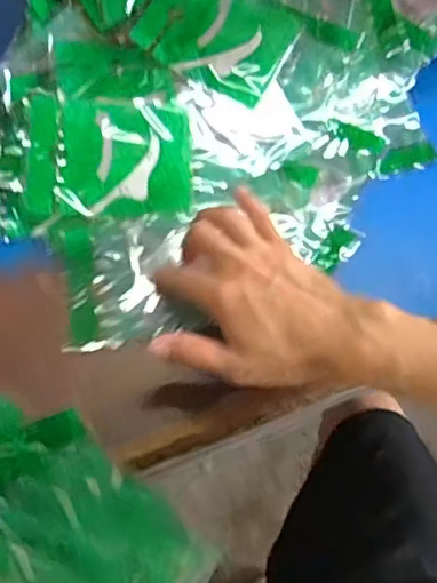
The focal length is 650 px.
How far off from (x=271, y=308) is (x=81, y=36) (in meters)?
0.32

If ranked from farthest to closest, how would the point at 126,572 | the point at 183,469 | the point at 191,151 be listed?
the point at 183,469 → the point at 191,151 → the point at 126,572

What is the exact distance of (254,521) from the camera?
114.4cm

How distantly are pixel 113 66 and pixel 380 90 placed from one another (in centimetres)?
24.5

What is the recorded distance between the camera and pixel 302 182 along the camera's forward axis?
0.55 metres

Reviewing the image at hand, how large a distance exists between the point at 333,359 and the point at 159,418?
0.420 feet

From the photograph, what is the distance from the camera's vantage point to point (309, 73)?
59.2 centimetres

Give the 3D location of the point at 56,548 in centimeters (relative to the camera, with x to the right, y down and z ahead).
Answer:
(-8.7, 13.8, 35.8)

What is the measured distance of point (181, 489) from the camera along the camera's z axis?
3.677 ft

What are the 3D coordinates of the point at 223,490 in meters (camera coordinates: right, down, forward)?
(0.010, 0.346, 1.142)

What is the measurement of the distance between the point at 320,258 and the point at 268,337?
0.12m

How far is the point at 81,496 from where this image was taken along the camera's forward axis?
1.226 ft

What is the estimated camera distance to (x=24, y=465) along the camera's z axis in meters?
0.37

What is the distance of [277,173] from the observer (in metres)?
0.55

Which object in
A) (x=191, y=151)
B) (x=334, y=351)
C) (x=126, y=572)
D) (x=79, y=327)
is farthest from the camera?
(x=191, y=151)

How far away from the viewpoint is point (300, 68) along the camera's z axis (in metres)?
0.59

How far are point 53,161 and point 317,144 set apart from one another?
0.23 m

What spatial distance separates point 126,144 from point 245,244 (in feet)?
0.50

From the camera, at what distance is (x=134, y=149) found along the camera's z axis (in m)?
0.53

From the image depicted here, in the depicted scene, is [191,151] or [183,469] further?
[183,469]

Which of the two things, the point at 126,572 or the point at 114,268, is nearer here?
the point at 126,572

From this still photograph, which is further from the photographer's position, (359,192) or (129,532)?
(359,192)

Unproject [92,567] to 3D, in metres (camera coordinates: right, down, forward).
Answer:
(-0.067, 0.147, 0.354)
